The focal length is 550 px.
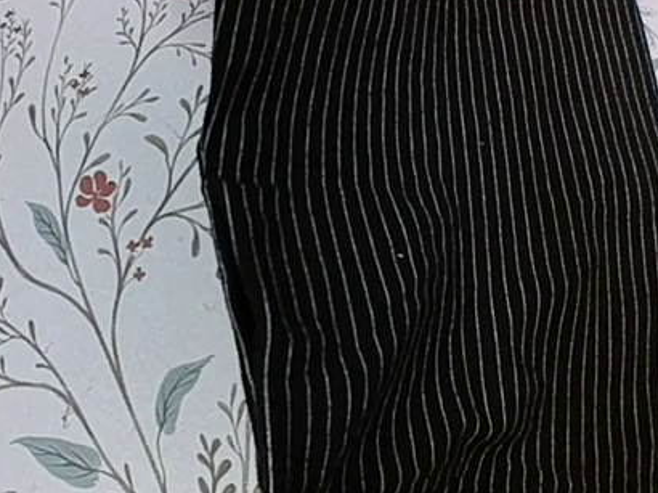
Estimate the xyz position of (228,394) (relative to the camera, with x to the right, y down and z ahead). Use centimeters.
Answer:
(-3.0, 4.5, 16.2)

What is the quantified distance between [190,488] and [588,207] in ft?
0.518

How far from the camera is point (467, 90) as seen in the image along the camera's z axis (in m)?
0.185

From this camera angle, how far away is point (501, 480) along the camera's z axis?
0.483 ft

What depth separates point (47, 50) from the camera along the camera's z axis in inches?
7.87

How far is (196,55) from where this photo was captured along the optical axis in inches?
7.79

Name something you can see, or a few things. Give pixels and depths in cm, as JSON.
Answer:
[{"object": "striped underwear", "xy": [458, 220], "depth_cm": 17.1}]

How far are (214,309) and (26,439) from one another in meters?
0.079

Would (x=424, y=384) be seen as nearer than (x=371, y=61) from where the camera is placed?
Yes

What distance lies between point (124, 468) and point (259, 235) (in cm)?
8.6

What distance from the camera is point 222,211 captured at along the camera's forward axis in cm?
16.8

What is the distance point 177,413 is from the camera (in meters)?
0.160

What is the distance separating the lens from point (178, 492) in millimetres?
153

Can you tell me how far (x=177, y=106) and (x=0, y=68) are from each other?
89mm

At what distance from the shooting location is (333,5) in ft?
0.614

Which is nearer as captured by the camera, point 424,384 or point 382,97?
point 424,384

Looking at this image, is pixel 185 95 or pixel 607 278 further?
pixel 185 95

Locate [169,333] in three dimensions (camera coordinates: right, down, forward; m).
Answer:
(-0.051, 0.028, 0.167)
